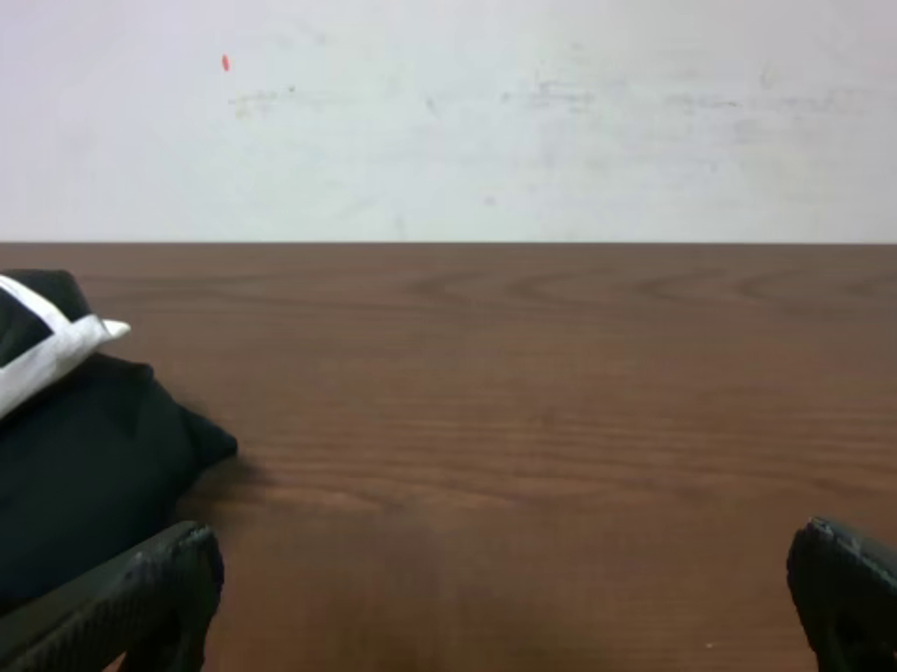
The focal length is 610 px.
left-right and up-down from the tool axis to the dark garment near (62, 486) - 16.1 centimetres to the left, 7.2 centimetres down.
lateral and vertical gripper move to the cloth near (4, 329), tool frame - 18.2 centimetres to the left, 2.1 centimetres down.
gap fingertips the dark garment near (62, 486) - 20.2 centimetres.
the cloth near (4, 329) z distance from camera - 21.7 centimetres.
